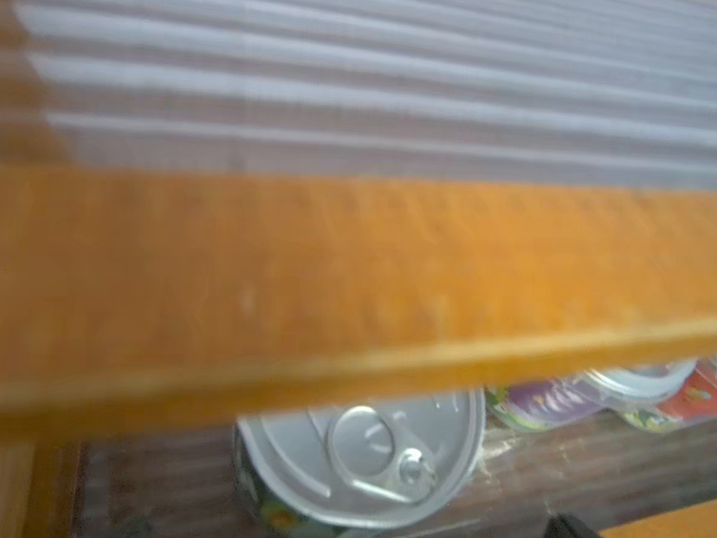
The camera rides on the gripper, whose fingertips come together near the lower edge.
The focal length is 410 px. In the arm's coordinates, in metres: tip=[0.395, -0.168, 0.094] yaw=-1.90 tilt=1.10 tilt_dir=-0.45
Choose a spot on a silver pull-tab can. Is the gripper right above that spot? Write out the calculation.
Silver pull-tab can: pixel (362, 463)
Where the gripper would land: (344, 537)
Offset right in the image ≈ 0.006 m
Offset up in the image ≈ 0.017 m
Image right, in the arm's axes = (cos(yaw), sin(yaw)) = (cos(-1.90), sin(-1.90)) = (-0.323, -0.946)
Image up, in the arm's axes = (-sin(yaw), cos(yaw)) = (0.946, -0.323)
Move = offset right × image right + offset up × image up = 0.006 × (-0.323, -0.946) + 0.017 × (0.946, -0.323) = (0.014, -0.011) m
New position = tip + move = (0.395, -0.168) + (0.014, -0.011) = (0.409, -0.179) m
Length of the move = √(0.014² + (-0.011)²) = 0.018 m
Lined up (within 0.02 m)? 0.018 < 0.02, so yes
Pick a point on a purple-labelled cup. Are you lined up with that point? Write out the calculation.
Purple-labelled cup: pixel (544, 400)
Where the gripper would land: (344, 537)
Offset right in the image ≈ 0.089 m
Offset up in the image ≈ 0.052 m
Image right, in the arm's axes = (cos(yaw), sin(yaw)) = (cos(-1.90), sin(-1.90)) = (-0.323, -0.946)
Image up, in the arm's axes = (-sin(yaw), cos(yaw)) = (0.946, -0.323)
Move = offset right × image right + offset up × image up = 0.089 × (-0.323, -0.946) + 0.052 × (0.946, -0.323) = (0.020, -0.101) m
New position = tip + move = (0.395, -0.168) + (0.020, -0.101) = (0.415, -0.269) m
Length of the move = √(0.020² + (-0.101)²) = 0.103 m
Lined up (within 0.02 m)? 0.103 ≥ 0.02, so no
